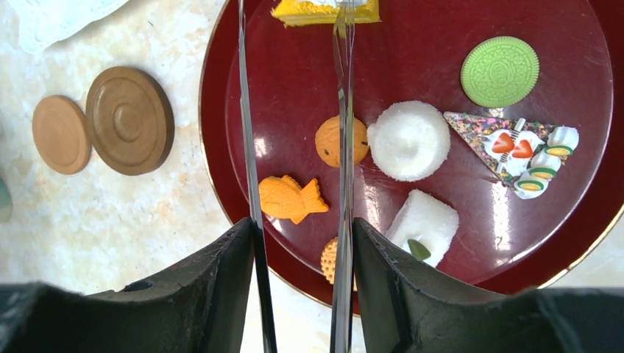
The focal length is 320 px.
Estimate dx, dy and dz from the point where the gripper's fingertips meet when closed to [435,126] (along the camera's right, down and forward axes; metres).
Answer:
(0.085, -0.055, 0.058)

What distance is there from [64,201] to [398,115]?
416 mm

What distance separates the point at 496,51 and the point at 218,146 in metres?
0.223

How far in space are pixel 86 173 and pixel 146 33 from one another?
7.23 inches

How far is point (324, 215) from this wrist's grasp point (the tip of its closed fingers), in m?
0.124

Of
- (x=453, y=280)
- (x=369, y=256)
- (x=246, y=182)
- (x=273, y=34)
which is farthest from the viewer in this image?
(x=246, y=182)

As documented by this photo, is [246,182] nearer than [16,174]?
Yes

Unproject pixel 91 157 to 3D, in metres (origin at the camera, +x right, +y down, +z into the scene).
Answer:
(-0.254, -0.024, 0.362)

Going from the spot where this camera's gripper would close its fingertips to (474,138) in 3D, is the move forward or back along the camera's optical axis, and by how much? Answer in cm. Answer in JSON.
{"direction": "forward", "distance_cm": 4.7}

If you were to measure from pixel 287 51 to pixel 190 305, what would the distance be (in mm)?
231

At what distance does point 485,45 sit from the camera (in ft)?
0.664

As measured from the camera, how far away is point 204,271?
0.271 ft

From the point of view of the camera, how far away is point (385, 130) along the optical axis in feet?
0.710

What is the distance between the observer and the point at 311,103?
25.8 cm

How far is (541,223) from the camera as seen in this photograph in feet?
0.718

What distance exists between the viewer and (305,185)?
0.273 m

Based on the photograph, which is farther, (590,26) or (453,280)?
(590,26)

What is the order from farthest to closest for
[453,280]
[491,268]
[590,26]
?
[491,268] → [590,26] → [453,280]

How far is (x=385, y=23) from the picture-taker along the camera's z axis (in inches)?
9.00

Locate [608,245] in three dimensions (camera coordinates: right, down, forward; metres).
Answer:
(0.199, 0.045, 0.211)

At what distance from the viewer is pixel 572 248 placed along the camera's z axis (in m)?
0.200

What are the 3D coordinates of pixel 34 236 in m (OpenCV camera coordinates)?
(-0.379, 0.079, 0.429)

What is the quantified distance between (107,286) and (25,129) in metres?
0.222

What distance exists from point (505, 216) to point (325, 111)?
15.4 cm

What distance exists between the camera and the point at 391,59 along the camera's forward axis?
0.232 m

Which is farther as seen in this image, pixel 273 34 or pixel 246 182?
pixel 246 182

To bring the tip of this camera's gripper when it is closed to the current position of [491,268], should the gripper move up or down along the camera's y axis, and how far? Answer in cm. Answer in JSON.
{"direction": "down", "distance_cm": 4.7}
